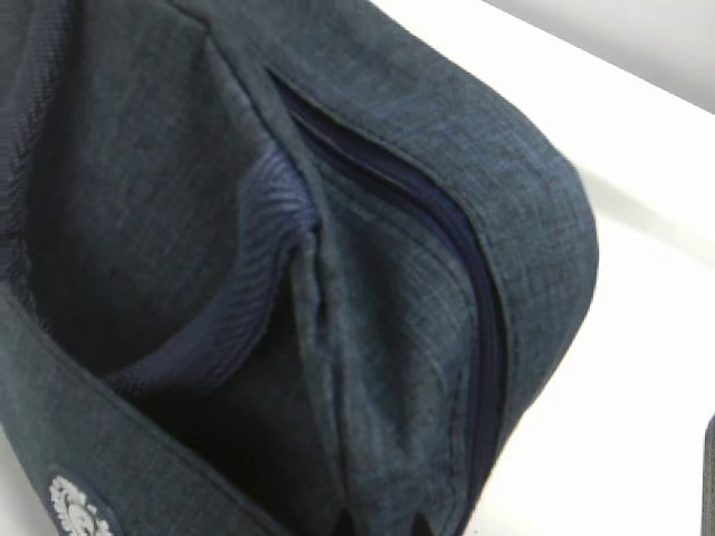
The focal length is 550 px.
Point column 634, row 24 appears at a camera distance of 425mm.
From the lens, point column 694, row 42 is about 402mm away.
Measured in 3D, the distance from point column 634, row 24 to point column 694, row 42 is 46mm.
